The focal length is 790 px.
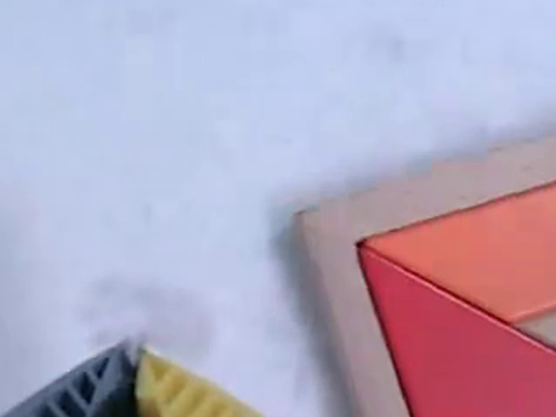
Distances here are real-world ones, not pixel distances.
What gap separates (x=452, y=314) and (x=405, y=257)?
1.6 centimetres

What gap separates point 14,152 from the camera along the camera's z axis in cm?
17.3

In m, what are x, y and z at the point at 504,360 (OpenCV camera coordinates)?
(0.047, 0.032, 0.172)

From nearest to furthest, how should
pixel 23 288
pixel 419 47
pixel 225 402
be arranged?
pixel 225 402, pixel 23 288, pixel 419 47

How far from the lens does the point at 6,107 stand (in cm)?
17.4

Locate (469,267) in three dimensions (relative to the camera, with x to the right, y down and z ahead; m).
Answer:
(0.040, 0.013, 0.172)

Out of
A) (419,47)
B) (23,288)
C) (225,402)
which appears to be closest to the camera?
(225,402)

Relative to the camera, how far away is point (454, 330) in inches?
6.76

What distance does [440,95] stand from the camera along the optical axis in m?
0.187

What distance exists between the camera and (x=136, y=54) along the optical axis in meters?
0.180

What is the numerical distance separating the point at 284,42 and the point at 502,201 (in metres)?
0.060

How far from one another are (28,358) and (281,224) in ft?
0.208

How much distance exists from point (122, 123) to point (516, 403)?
10.4 cm

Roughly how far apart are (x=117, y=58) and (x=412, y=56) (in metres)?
0.068

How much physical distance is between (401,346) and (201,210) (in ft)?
0.171

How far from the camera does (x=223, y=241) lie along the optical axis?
17.5cm

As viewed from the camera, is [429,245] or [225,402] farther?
[429,245]

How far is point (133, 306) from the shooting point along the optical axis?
0.171 metres

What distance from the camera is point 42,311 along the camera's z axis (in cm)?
16.8

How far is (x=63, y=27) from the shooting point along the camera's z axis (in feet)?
0.587

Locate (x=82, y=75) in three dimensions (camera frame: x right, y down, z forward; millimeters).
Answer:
(-45, -30, 177)

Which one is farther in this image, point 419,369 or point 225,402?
point 419,369
